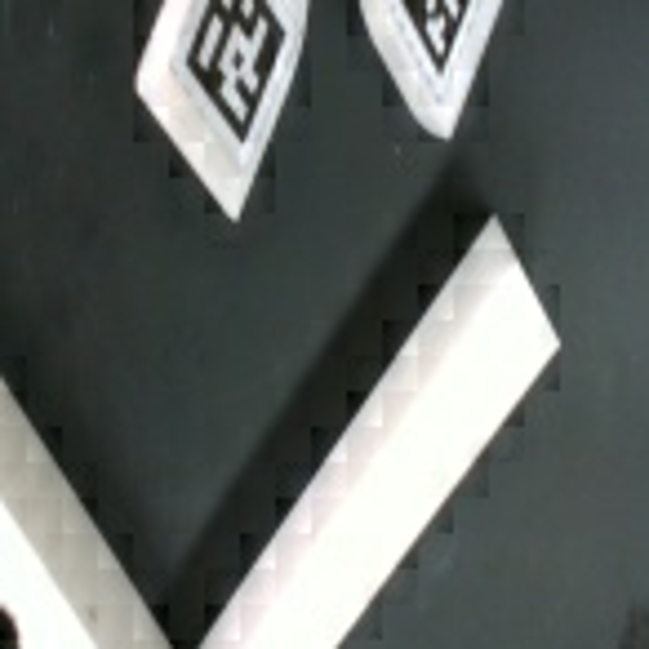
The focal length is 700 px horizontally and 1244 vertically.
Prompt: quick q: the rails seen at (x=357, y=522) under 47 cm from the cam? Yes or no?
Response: Yes.

